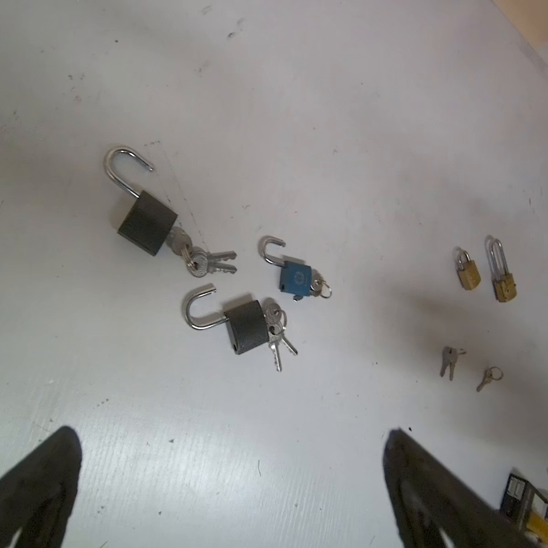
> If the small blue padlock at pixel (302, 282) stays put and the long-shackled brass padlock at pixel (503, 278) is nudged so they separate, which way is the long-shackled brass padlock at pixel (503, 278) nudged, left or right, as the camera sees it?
right
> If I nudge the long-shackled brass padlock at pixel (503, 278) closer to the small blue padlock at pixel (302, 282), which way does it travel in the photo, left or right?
left
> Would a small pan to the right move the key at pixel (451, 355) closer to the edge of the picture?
no
